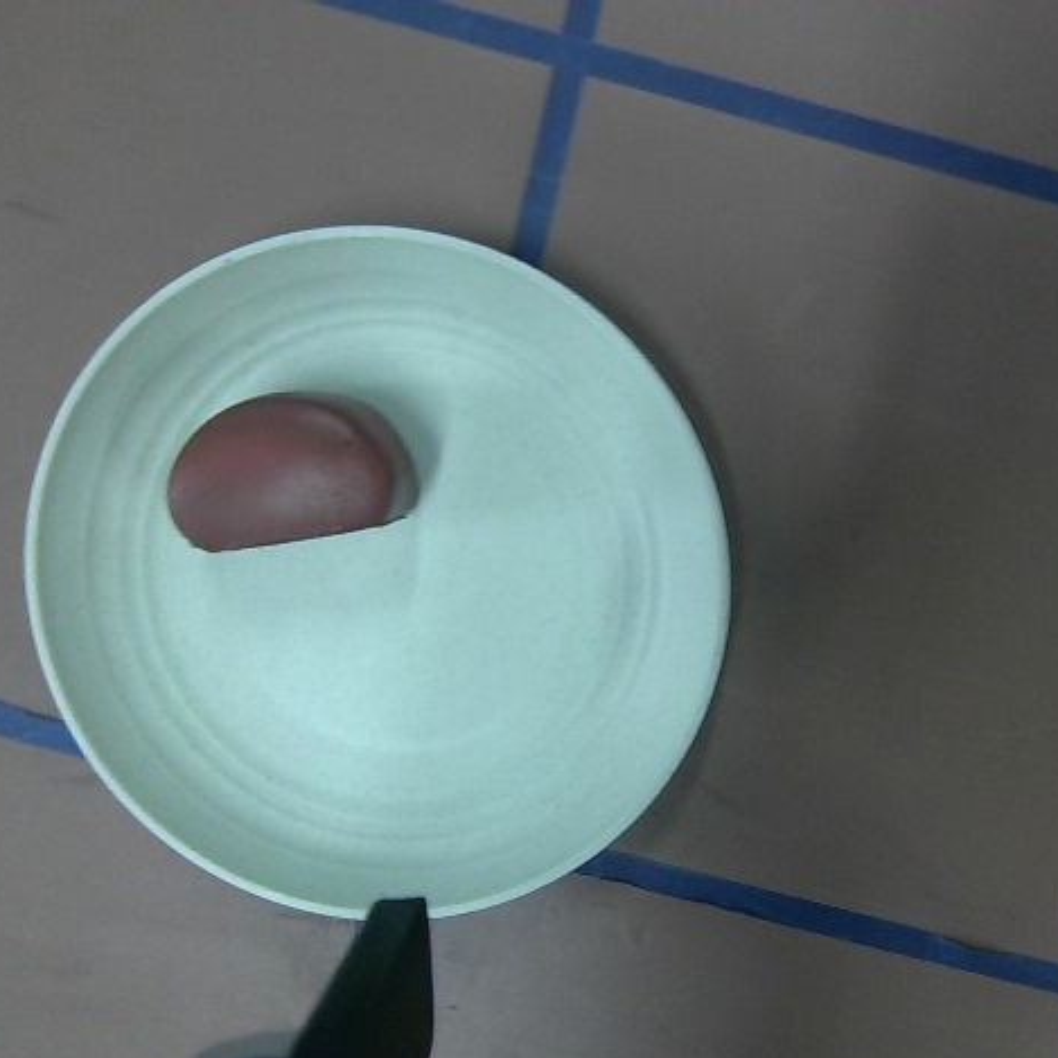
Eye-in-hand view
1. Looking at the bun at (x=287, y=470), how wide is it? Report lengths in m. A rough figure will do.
0.04
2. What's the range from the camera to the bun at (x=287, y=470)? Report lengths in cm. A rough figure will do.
28
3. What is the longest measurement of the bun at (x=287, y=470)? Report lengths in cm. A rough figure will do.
6
